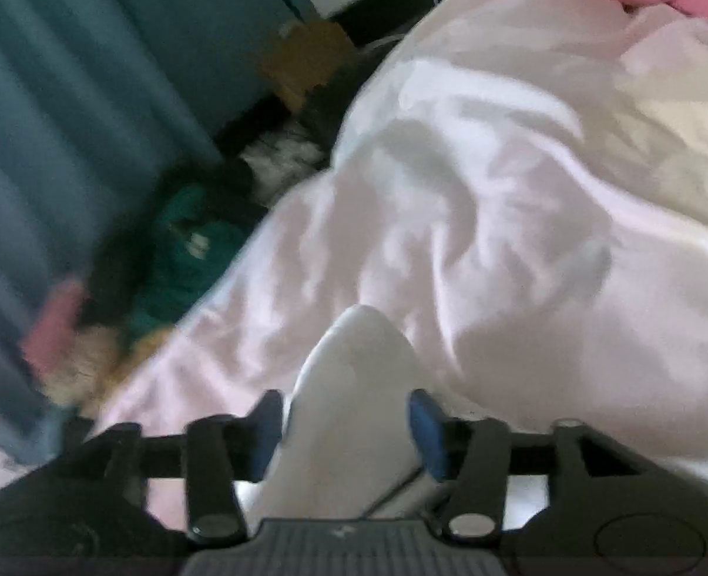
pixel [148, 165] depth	123.9 cm
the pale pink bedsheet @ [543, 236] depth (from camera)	22.2 cm
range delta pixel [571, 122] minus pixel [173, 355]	-5.0 cm
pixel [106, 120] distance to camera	112.9 cm
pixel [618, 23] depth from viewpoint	34.0 cm
